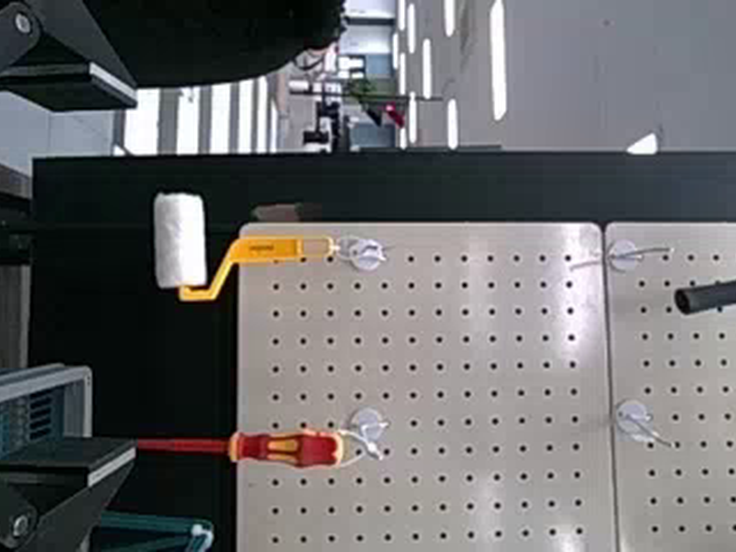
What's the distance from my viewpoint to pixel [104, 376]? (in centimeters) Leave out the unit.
55.8

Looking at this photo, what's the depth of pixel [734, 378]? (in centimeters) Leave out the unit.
53.7

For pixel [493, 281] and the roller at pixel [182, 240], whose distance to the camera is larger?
pixel [493, 281]

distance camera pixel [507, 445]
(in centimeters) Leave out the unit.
52.5

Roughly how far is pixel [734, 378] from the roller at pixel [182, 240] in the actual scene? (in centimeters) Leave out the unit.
58.8

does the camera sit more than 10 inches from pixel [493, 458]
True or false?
true

